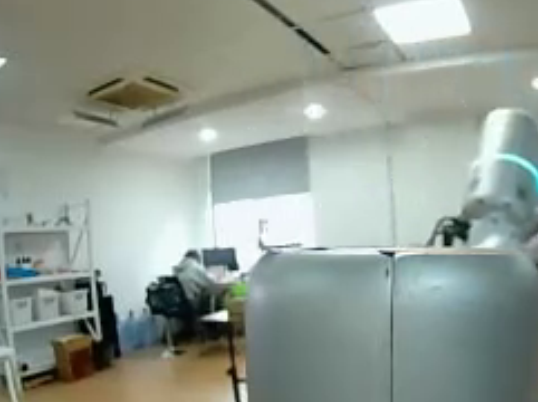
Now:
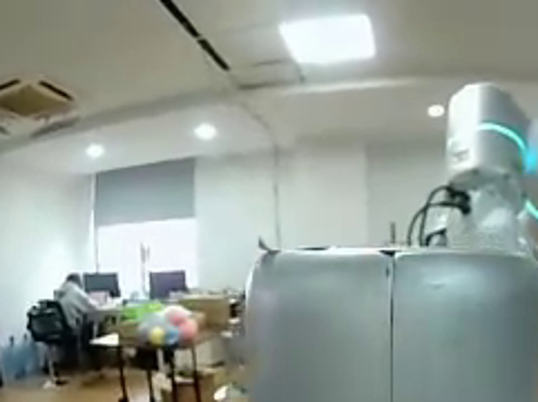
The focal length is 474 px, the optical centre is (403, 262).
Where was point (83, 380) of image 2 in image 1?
[201, 350]
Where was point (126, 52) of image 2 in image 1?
[225, 45]
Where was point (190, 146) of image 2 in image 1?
[301, 125]
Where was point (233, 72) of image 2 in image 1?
[334, 56]
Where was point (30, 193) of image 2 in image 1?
[145, 177]
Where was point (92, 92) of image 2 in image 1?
[197, 83]
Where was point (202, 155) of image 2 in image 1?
[313, 133]
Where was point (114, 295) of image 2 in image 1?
[233, 269]
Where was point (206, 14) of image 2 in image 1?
[298, 5]
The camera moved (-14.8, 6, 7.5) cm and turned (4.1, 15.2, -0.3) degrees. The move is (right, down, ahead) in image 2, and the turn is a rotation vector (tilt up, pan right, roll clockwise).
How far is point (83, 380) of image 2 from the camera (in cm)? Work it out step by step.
In image 1: (201, 350)
Lens distortion: too large to triangulate
Depth ≈ 390.7 cm
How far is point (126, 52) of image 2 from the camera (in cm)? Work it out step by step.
In image 1: (225, 45)
Lens distortion: too large to triangulate
Depth ≈ 268.9 cm
